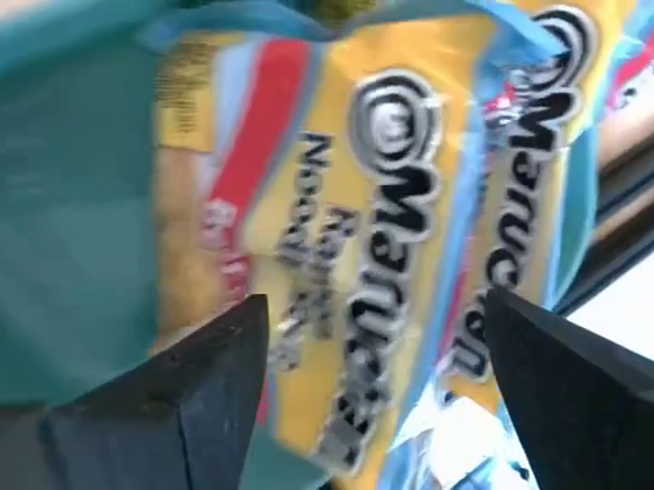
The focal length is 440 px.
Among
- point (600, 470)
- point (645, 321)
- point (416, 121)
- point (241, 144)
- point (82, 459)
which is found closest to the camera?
point (82, 459)

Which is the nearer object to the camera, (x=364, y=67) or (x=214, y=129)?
(x=364, y=67)

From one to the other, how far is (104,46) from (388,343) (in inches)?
5.02

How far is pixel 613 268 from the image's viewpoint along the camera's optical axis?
280 millimetres

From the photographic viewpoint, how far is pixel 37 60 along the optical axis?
136 millimetres

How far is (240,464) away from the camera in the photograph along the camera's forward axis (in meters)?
0.083

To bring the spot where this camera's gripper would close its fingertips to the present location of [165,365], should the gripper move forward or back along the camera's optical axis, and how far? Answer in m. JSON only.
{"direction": "back", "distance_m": 0.038}

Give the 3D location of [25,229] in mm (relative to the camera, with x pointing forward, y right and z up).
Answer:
(150, -102, 5)

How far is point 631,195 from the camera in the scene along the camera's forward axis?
265 mm

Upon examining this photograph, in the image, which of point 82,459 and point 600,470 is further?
point 600,470

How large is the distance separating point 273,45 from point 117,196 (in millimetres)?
82

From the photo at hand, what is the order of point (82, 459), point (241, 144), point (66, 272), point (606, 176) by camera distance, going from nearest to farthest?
point (82, 459)
point (241, 144)
point (66, 272)
point (606, 176)

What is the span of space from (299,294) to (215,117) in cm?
5.6

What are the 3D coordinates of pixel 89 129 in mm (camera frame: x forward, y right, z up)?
(148, -79, 38)

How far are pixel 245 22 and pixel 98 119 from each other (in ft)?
0.197

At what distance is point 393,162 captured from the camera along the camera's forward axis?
0.355 feet

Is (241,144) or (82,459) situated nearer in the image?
(82,459)

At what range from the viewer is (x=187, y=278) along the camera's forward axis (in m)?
0.149

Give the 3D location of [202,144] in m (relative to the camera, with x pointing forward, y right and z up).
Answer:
(0.132, -0.037, 0.030)

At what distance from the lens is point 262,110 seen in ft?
0.399

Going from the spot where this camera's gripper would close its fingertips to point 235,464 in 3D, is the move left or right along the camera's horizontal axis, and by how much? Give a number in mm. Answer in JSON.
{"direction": "left", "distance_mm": 28}

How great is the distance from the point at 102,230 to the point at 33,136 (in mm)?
37

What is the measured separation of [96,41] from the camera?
0.140 m

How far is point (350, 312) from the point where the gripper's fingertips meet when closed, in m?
0.012

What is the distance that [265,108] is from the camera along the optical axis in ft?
0.397

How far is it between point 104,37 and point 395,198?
0.354 ft

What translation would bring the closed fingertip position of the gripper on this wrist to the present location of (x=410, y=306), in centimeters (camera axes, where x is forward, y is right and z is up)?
(0.4, 0.9, 0.3)
